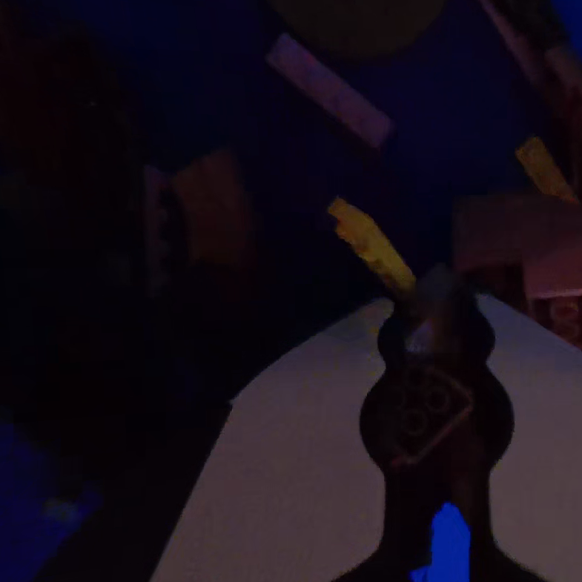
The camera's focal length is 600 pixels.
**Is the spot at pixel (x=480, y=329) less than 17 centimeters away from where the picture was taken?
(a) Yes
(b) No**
a

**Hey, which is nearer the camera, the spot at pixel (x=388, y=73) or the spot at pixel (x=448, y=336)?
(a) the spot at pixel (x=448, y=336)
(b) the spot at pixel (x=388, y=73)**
a

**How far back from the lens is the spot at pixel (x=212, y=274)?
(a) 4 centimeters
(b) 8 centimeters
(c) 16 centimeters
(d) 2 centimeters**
c

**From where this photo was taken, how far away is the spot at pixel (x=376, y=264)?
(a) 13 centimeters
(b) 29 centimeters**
a

